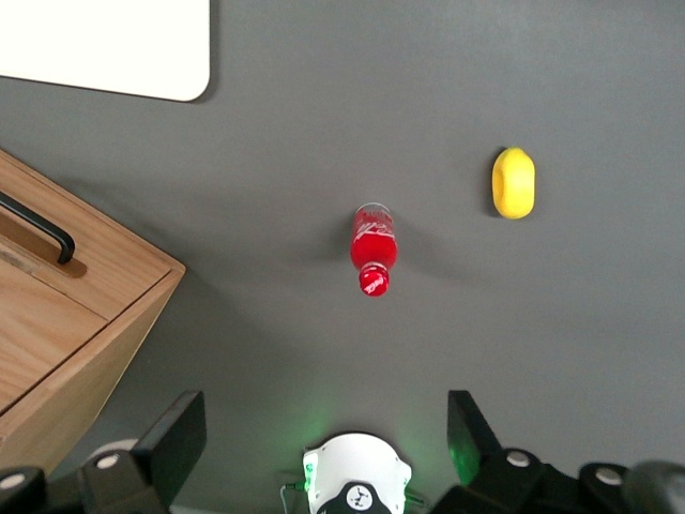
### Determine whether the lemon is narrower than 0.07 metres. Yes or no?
Yes

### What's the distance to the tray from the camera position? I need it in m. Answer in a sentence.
The depth is 0.478 metres.

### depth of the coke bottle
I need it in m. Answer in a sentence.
The coke bottle sits about 0.420 metres away.

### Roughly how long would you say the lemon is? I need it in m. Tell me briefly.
Roughly 0.084 metres.

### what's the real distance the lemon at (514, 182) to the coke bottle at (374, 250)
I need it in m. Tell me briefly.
Somewhere around 0.192 metres.

